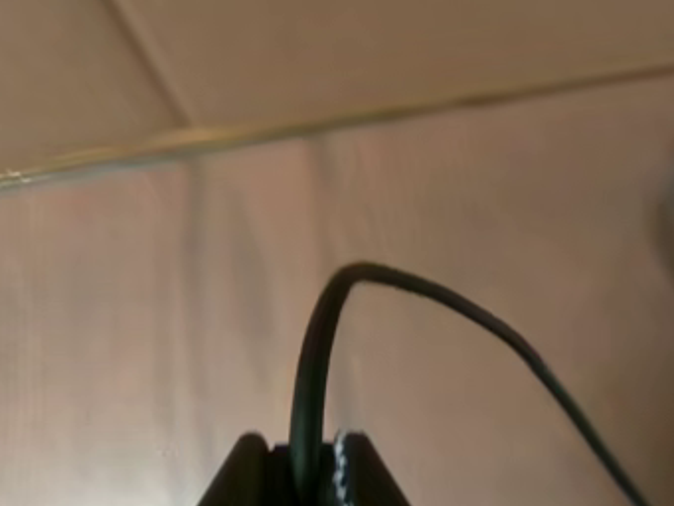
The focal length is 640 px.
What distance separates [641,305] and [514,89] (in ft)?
0.407

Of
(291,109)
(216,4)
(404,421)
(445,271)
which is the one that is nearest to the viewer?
(216,4)

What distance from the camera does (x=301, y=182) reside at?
0.336 metres

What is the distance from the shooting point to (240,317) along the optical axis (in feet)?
1.028

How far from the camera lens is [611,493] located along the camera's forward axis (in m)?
0.267

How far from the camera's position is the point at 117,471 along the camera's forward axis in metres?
0.292

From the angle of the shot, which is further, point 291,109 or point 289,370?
point 291,109

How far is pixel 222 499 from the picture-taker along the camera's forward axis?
0.073 metres

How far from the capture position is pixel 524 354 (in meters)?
0.290

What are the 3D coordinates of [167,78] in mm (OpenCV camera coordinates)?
(-81, -83, 299)

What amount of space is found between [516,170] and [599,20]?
0.253 feet

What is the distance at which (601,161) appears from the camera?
32.0cm

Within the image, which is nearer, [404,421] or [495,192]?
[404,421]

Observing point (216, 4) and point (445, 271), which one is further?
point (445, 271)

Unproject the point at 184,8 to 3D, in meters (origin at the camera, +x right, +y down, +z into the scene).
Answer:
(-0.063, -0.101, 0.260)

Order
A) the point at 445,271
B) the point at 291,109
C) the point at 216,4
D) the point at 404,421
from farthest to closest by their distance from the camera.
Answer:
1. the point at 291,109
2. the point at 445,271
3. the point at 404,421
4. the point at 216,4

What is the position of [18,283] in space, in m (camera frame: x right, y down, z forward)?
(-0.170, 0.016, 0.334)

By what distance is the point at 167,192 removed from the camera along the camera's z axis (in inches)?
13.53

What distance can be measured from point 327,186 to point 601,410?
0.540 feet

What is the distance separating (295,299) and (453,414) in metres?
0.090

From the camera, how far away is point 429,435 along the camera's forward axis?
283 mm

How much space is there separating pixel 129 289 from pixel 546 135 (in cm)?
22.7

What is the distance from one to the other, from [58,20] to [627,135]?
27.0cm
